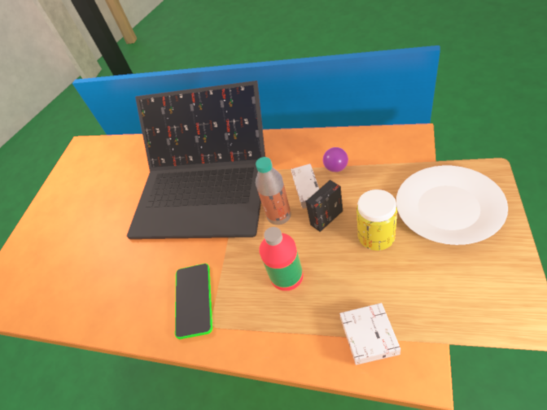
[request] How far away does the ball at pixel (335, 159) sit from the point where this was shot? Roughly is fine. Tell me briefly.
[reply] Estimated at 92cm.
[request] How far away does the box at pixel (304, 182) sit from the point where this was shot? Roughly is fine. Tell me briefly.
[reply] Estimated at 92cm.
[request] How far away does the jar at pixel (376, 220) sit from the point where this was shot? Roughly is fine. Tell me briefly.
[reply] Estimated at 74cm.
